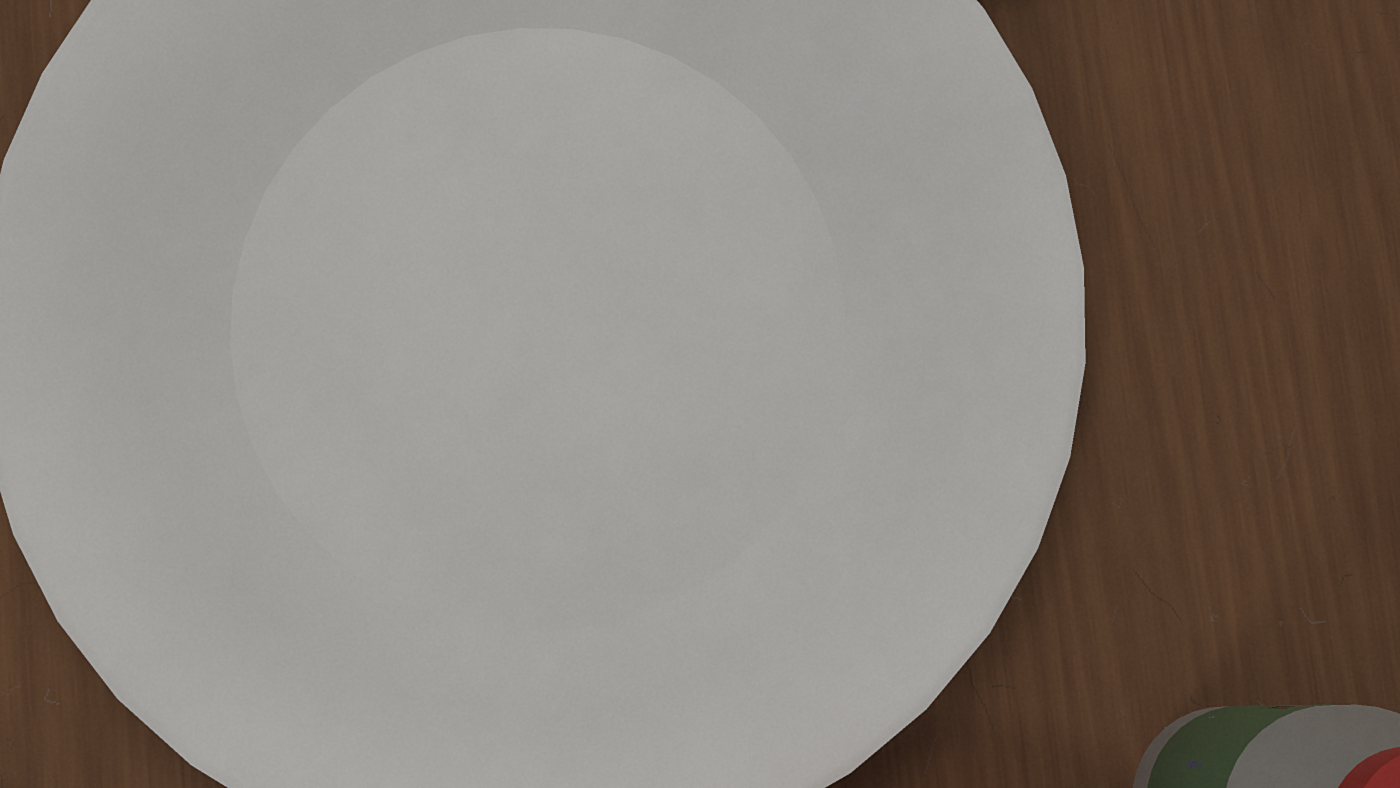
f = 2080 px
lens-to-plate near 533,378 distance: 49.2 centimetres
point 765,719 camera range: 46.8 centimetres
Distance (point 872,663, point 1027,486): 5.3 centimetres
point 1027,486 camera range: 47.2 centimetres
